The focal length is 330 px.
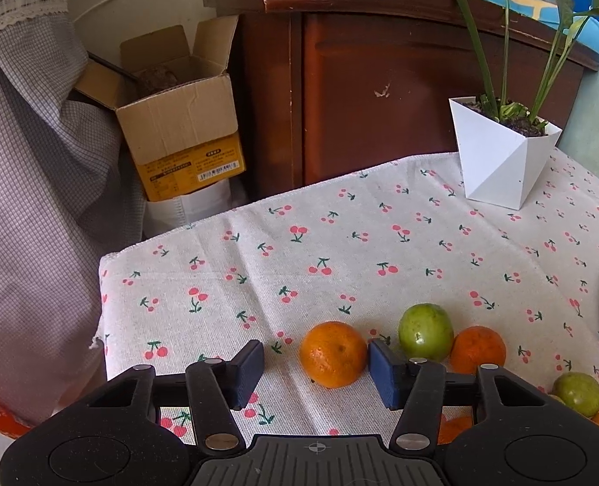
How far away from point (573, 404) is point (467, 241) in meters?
0.145

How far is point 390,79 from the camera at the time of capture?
9.10 inches

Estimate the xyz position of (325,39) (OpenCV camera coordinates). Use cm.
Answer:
(1.6, -14.2, 19.5)

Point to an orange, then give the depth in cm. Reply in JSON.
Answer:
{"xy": [333, 353], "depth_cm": 14.0}

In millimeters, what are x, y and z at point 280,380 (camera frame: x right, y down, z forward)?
(-10, 69, 154)

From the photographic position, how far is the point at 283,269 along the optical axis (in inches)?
8.20

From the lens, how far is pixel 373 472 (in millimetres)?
46

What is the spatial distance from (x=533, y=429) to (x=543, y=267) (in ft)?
0.685

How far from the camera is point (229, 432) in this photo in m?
0.060

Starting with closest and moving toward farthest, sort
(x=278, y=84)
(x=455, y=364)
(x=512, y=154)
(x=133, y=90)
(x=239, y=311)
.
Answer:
(x=455, y=364), (x=239, y=311), (x=512, y=154), (x=278, y=84), (x=133, y=90)

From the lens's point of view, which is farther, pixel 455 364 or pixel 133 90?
pixel 133 90

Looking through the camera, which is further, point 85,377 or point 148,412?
point 85,377

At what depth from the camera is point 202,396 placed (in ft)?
0.257

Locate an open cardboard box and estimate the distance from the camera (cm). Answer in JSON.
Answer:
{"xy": [178, 111], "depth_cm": 30.3}

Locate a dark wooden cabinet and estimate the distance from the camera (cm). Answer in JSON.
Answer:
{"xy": [383, 89], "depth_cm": 23.6}

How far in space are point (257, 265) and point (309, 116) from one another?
4.78 inches

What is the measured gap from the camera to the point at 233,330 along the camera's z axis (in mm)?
174

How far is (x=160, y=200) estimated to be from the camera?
37.3cm

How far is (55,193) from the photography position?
0.226m

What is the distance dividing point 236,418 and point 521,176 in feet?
0.897

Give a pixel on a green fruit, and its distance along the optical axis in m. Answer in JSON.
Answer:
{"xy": [425, 331], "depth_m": 0.146}
